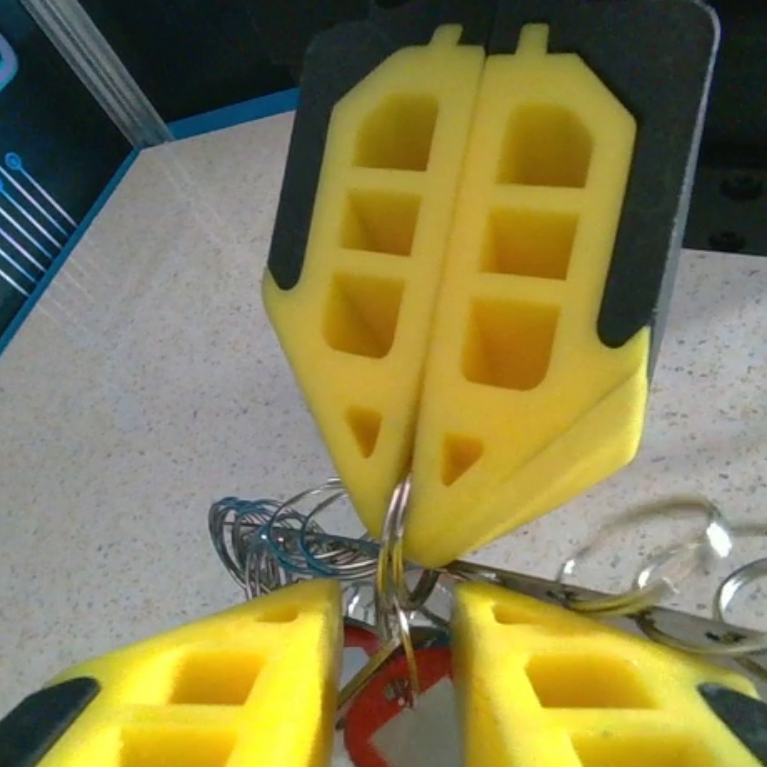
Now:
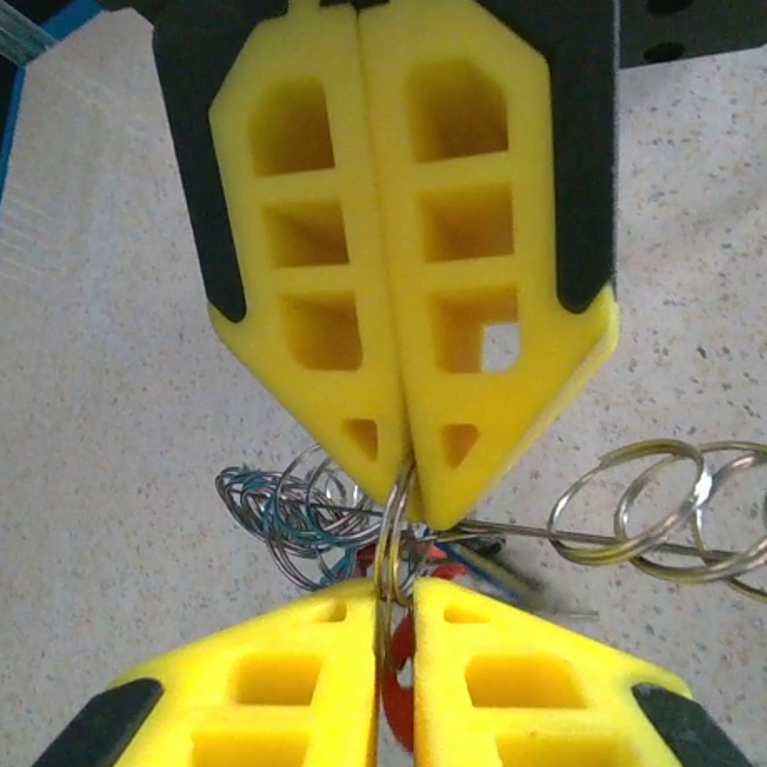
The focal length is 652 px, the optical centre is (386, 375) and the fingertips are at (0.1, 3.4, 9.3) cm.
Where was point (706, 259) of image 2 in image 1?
[703, 482]
